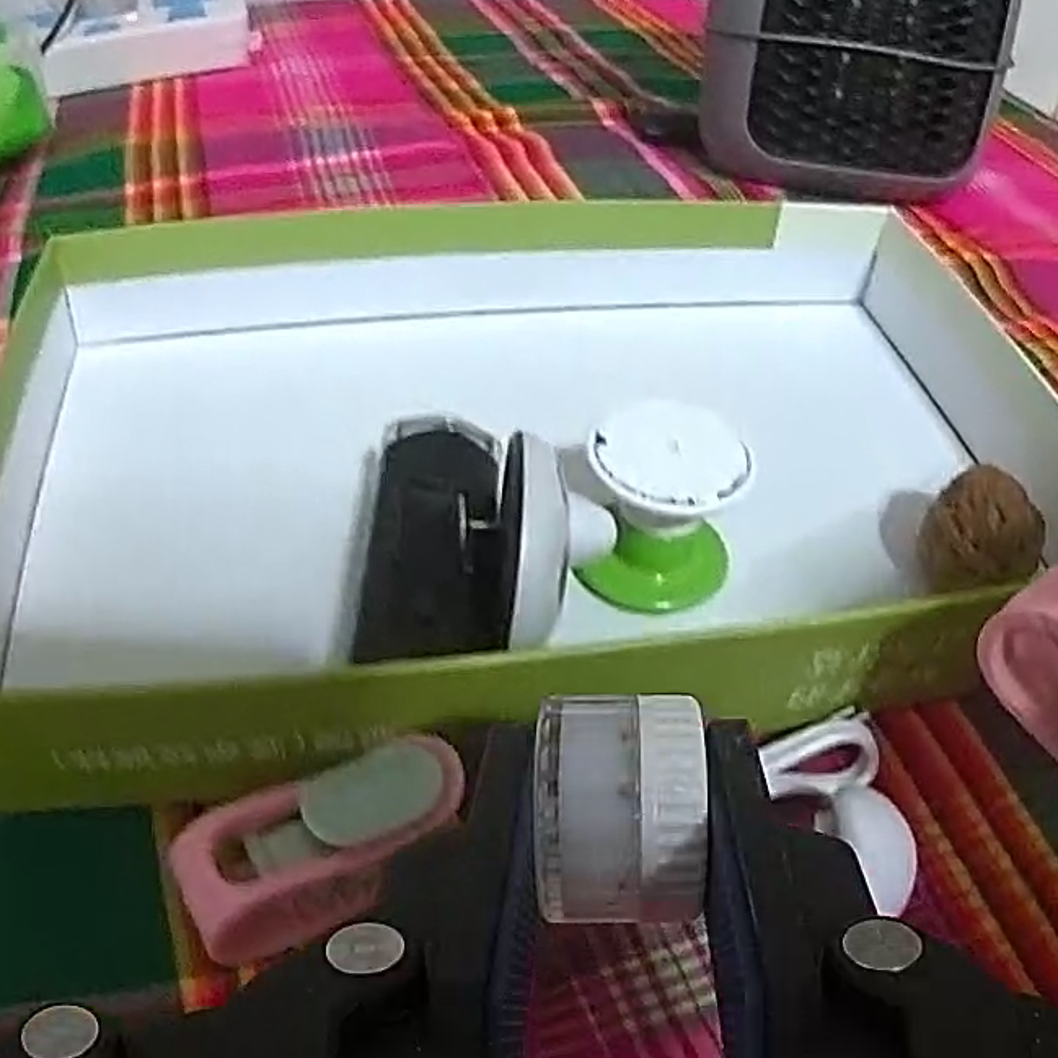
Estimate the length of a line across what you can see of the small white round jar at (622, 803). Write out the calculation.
Actual size: about 2.7 cm
Edge pixels: (622, 696), (622, 925)
Size in pixels = 925 - 696 = 229 px
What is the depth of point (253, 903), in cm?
13.2
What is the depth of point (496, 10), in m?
0.52
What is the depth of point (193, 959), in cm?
14.1
